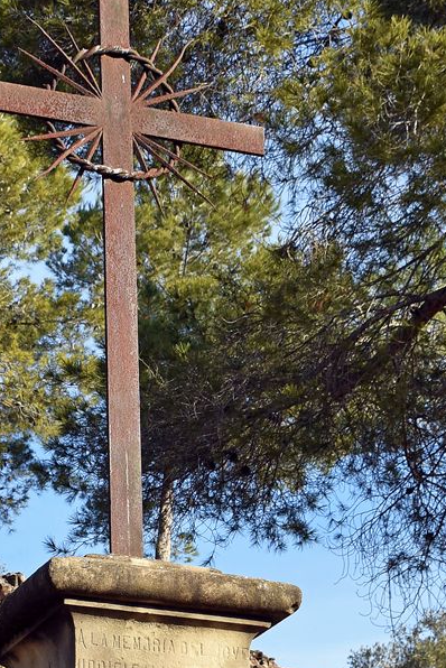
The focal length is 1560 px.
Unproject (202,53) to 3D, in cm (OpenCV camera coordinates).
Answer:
(-11, -141, 799)

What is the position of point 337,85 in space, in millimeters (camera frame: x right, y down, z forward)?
(512, -1106, 7095)

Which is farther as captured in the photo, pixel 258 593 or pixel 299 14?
pixel 299 14

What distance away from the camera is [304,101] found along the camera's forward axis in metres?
7.42

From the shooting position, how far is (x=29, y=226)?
18.8 metres

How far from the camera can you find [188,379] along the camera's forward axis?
27.6 feet

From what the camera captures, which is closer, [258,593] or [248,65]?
[258,593]

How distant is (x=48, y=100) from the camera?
4784 mm

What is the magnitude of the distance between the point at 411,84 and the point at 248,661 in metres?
3.30

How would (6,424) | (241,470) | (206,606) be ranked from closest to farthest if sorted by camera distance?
(206,606) < (241,470) < (6,424)

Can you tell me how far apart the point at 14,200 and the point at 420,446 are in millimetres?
10777

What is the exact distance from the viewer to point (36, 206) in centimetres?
1878

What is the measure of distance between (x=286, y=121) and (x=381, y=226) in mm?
699

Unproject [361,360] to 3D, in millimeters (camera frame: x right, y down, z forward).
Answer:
(729, 141, 8256)

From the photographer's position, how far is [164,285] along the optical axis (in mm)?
15521

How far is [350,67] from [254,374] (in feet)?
5.81

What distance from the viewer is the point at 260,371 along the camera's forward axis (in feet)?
26.8

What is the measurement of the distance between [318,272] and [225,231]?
6.68m

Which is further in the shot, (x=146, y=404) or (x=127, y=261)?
(x=146, y=404)

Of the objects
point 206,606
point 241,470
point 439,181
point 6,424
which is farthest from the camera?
point 6,424

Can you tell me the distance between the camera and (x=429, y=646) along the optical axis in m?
24.1

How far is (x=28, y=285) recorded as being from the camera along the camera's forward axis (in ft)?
62.5

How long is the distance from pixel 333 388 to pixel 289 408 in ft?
0.91
